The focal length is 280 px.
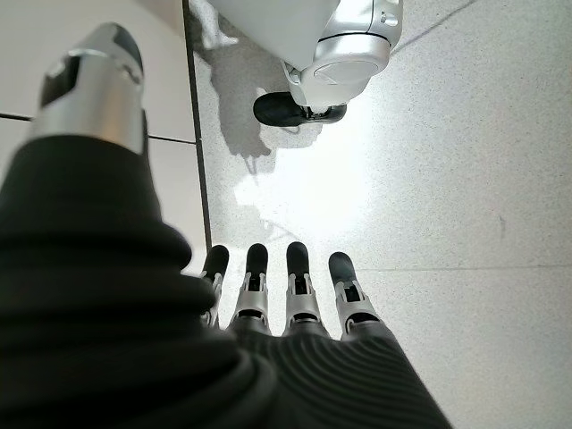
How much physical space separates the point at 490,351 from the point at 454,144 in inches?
17.31

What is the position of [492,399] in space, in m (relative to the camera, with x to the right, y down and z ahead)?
(0.481, 0.430, 0.613)

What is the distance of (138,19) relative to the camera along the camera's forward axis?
1.209 feet

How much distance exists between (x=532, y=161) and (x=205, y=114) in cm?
64.4

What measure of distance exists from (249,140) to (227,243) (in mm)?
229

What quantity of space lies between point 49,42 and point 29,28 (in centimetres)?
1.8

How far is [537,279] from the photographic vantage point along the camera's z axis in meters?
0.575

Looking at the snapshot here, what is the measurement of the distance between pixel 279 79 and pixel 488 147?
1.391 ft

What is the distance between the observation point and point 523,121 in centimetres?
54.2

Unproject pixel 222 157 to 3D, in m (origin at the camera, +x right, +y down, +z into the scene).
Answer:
(-0.095, -0.086, 0.597)

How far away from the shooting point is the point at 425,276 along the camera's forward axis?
1.937ft

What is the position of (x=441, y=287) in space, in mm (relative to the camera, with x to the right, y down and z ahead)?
(362, 185, 591)

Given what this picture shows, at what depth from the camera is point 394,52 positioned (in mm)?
549

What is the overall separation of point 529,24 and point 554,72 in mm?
100

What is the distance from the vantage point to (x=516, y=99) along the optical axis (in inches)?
21.21

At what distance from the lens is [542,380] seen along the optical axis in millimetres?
602

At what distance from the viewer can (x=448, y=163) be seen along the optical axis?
561mm

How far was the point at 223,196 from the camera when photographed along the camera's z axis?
0.606m
